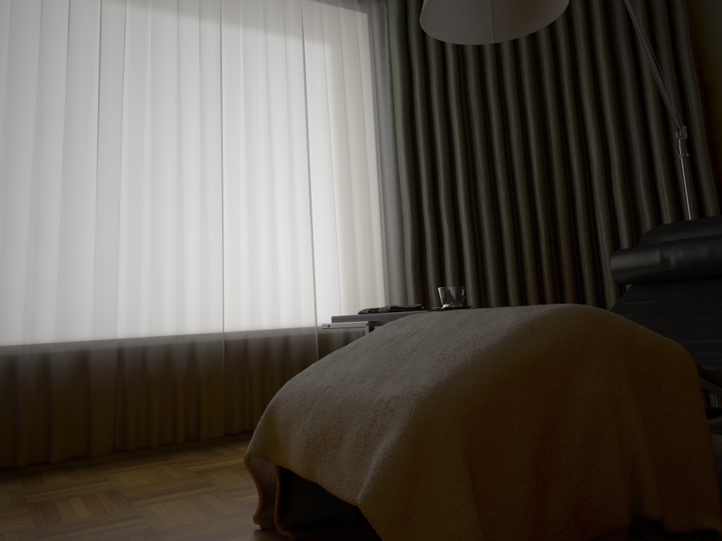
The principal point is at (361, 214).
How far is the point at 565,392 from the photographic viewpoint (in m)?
1.21

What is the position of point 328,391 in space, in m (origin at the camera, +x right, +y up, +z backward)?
(-0.07, -0.38, -1.33)

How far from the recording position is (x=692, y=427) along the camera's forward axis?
1.36 m

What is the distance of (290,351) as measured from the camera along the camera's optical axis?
293cm

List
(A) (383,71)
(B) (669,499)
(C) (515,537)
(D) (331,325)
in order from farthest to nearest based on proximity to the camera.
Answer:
(A) (383,71)
(D) (331,325)
(B) (669,499)
(C) (515,537)

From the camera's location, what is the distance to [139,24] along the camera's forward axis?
2.79m

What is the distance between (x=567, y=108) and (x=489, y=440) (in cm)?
245

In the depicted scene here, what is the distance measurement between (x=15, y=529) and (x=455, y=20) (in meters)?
2.00

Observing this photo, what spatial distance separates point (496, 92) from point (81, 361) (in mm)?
2324

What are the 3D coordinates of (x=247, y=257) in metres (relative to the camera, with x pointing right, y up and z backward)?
(-0.53, -0.20, -2.90)

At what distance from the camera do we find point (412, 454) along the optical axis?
103 cm

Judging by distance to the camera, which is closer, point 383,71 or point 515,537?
point 515,537

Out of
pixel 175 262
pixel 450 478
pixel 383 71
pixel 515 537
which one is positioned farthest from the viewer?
pixel 383 71

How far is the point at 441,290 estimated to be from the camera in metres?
2.26

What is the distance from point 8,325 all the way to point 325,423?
166cm

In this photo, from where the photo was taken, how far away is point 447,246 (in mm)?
3186

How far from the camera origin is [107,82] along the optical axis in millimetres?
2671

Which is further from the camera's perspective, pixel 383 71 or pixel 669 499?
pixel 383 71

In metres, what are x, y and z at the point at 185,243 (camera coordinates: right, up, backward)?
(-0.77, -0.13, -2.74)

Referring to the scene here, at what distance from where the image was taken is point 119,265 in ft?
8.57

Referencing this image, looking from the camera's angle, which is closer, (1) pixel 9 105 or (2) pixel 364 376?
(2) pixel 364 376

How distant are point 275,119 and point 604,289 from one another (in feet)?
6.02

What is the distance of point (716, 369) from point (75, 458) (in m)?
2.39
